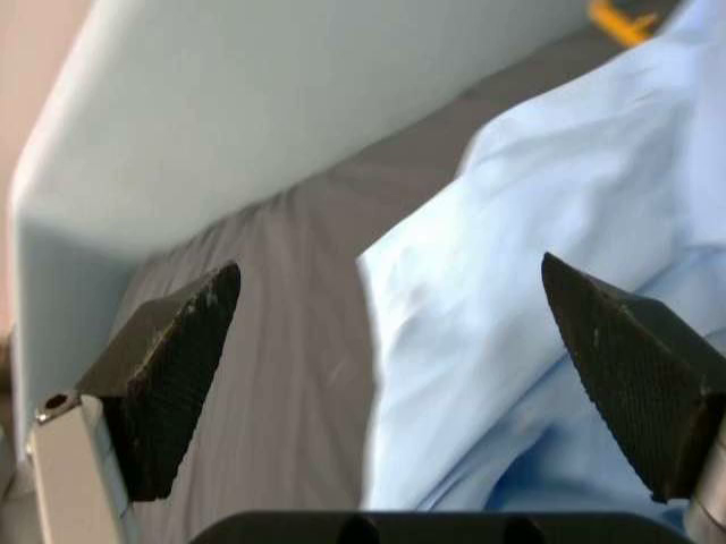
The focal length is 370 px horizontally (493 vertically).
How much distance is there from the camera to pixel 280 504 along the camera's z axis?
0.491 metres

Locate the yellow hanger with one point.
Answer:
(624, 18)

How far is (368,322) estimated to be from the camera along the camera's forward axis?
46.9 centimetres

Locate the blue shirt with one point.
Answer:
[533, 282]
